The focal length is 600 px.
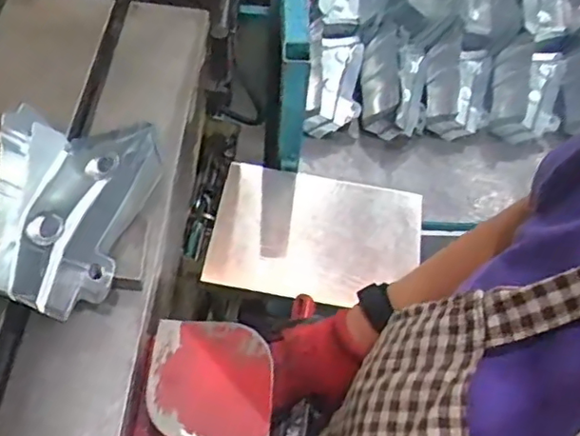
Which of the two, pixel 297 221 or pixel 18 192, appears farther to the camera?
pixel 297 221

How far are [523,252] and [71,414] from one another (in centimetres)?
47.6

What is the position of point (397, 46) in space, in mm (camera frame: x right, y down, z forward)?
(241, -384, 1336)

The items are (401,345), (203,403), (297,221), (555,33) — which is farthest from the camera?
(555,33)

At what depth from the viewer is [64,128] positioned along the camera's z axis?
0.854 m

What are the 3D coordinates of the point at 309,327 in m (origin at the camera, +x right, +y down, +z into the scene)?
(0.019, 0.108, 0.586)

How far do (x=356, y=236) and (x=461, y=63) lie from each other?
2.023 feet

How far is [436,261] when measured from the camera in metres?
0.530

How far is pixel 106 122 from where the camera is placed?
0.850 m

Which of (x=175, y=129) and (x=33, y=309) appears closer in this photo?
(x=33, y=309)

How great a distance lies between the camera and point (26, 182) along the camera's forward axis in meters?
0.611

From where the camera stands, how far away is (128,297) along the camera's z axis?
0.636 metres

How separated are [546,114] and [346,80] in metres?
0.438

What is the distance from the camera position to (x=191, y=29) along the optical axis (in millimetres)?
907

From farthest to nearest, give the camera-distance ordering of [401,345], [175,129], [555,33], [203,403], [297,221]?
[555,33] > [297,221] > [175,129] > [203,403] > [401,345]

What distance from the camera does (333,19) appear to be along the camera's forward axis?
133.2 cm

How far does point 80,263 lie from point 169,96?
35.9cm

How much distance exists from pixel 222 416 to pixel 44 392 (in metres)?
0.186

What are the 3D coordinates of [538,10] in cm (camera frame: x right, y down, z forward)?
(56.5, -47.0, 135.7)

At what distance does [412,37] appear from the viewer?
4.397 feet

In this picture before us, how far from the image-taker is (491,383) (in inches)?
10.15

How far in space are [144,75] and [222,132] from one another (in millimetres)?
320

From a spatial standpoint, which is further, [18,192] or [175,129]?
[175,129]
